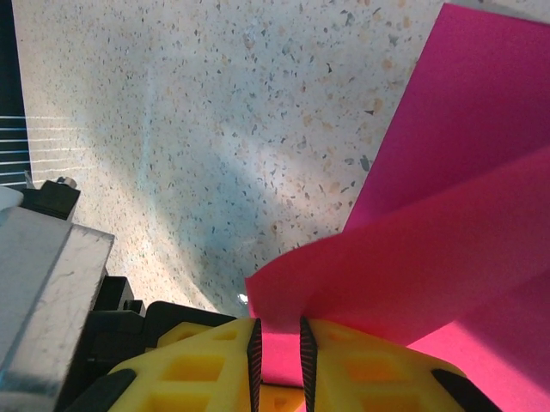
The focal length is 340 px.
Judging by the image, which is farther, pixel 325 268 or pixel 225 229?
pixel 225 229

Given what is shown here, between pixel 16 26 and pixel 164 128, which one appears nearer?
pixel 164 128

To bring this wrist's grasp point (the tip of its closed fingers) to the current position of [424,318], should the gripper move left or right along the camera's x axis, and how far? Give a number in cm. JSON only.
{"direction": "right", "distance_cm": 4.0}

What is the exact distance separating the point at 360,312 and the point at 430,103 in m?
0.060

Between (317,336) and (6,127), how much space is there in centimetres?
61.2

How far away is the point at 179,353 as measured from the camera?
0.228ft

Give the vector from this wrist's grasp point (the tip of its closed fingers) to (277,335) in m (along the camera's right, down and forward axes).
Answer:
(-0.001, 0.002, 0.005)

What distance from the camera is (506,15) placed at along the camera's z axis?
77 millimetres

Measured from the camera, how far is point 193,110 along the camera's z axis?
0.566 ft

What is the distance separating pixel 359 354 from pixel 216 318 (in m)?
0.079

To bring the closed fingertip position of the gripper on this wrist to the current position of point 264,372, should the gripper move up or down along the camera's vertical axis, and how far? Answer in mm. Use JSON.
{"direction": "down", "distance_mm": 27}

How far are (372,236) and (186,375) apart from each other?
53mm

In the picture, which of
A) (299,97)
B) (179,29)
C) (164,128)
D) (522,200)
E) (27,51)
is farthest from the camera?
(27,51)

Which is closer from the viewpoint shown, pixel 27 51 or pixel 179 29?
pixel 179 29

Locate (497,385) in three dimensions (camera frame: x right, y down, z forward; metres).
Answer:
(0.061, 0.049, 0.092)

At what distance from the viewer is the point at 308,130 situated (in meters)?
0.123

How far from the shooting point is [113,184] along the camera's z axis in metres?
0.274

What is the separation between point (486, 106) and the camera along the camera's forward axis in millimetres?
82

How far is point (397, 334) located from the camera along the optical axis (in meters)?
0.096

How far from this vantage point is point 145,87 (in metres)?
0.205

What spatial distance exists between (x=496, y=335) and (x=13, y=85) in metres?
0.627

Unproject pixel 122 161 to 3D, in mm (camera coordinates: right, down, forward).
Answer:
(-116, -36, 252)

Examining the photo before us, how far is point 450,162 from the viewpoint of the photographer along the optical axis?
0.296 feet

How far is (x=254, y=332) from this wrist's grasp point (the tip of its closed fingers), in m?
0.015

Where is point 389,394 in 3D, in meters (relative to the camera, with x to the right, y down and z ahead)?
(0.019, 0.031, 0.056)

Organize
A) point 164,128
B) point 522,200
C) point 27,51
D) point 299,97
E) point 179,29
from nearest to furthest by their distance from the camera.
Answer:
point 522,200 → point 299,97 → point 179,29 → point 164,128 → point 27,51

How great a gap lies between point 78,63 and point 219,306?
0.803 feet
